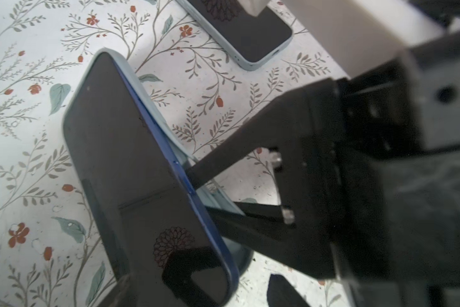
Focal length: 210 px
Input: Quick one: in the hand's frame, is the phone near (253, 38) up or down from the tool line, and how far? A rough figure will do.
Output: Up: 10 centimetres
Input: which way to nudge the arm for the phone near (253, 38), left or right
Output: Right
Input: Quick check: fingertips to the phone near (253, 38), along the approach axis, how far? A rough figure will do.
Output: 20 centimetres
